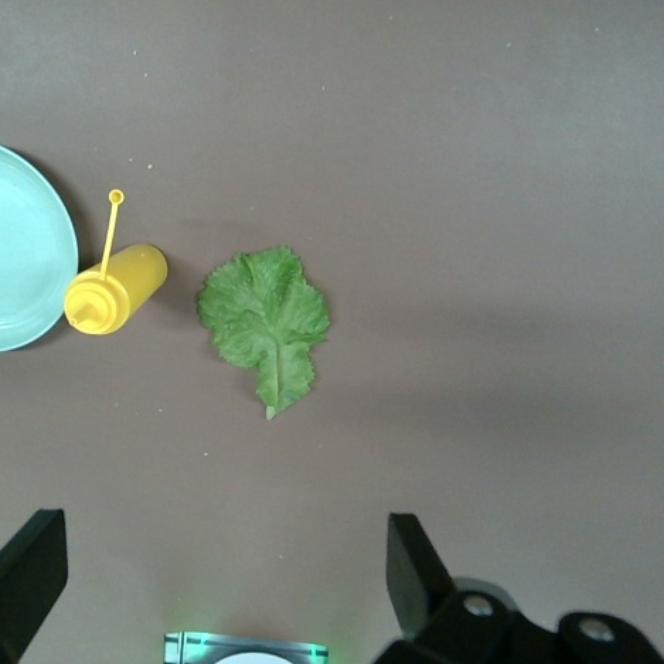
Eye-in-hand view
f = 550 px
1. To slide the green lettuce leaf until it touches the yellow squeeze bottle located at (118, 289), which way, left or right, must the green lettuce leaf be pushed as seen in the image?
left
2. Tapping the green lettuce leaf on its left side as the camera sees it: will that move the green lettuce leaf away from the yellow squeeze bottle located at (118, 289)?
yes
